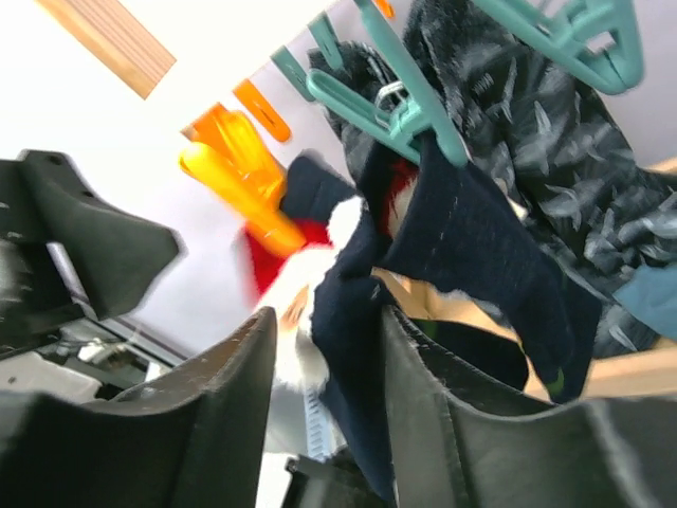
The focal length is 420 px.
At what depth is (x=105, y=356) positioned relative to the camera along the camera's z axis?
633mm

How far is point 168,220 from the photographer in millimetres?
547

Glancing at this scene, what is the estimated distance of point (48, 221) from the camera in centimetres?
21.1

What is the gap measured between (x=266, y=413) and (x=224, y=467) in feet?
0.15

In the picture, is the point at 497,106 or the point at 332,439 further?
the point at 332,439

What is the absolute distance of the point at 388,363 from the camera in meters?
0.12

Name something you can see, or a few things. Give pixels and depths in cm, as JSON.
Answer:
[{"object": "hanging navy sock", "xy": [360, 307], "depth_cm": 12.2}]

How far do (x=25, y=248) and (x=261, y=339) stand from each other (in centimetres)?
16.4

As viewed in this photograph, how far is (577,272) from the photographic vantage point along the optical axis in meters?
0.47

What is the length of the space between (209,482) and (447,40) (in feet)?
1.39

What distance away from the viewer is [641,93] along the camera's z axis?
1.659 feet

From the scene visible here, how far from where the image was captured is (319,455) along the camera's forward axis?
565 millimetres

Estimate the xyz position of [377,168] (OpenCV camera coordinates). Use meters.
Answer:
(0.013, -0.030, 0.141)

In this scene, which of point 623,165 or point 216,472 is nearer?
point 216,472

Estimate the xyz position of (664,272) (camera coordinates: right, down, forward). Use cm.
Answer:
(31.8, 1.5, 39.9)

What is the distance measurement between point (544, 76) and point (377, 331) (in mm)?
377

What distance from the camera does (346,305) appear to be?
120 mm

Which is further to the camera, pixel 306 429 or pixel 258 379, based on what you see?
pixel 306 429
